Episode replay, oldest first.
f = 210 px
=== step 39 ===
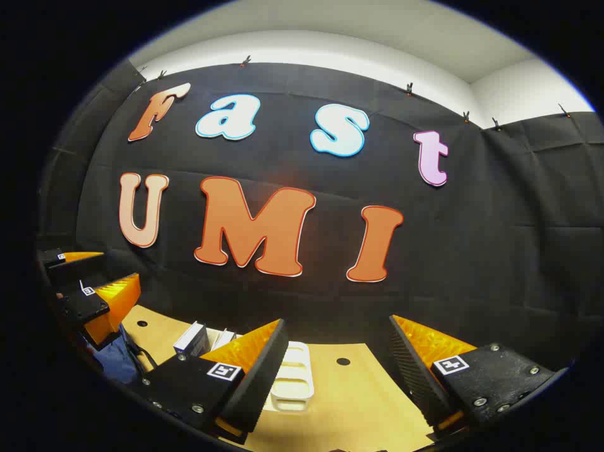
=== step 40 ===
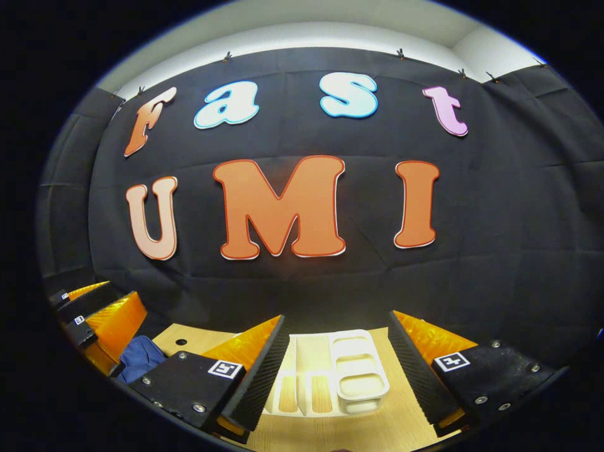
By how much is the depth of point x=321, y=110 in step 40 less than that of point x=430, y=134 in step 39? 0.117 m.
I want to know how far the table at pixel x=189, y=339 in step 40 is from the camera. 0.595 m.
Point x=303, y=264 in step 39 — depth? 0.593 m.
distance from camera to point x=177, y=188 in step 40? 0.521 m.
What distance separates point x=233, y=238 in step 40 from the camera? 0.533 m.
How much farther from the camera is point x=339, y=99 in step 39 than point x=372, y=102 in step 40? 0.108 m.
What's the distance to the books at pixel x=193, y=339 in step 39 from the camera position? 0.354 m.
